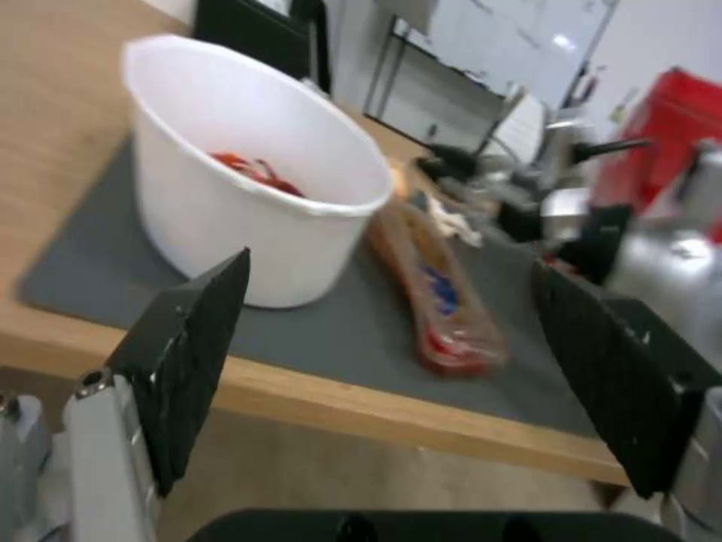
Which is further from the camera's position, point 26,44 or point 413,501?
point 413,501

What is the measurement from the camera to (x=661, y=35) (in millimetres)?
3232

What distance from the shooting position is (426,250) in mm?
446

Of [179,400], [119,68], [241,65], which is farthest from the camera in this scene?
[119,68]

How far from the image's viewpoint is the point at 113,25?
56.4cm

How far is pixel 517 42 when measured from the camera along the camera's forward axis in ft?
9.918

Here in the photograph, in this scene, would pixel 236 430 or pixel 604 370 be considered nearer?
pixel 604 370

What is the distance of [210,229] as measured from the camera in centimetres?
25.9

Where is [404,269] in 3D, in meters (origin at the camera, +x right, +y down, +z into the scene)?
(0.046, -0.002, 0.388)

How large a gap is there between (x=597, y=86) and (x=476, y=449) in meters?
3.950

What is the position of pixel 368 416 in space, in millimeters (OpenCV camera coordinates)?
(6, 89, 299)

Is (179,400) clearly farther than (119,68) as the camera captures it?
No

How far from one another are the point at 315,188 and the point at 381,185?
0.336ft

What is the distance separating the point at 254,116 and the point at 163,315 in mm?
359

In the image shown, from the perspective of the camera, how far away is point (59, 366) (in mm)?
236

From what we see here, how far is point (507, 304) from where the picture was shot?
529mm

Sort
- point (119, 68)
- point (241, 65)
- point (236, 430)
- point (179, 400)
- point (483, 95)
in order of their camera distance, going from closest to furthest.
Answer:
point (179, 400) < point (241, 65) < point (119, 68) < point (236, 430) < point (483, 95)

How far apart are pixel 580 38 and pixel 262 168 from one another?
3630 mm

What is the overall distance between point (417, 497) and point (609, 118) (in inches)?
139.85

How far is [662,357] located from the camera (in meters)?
0.077

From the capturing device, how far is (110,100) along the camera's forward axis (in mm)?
420

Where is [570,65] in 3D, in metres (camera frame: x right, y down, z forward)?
(1.854, -1.367, 3.204)

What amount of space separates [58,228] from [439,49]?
9.952 ft
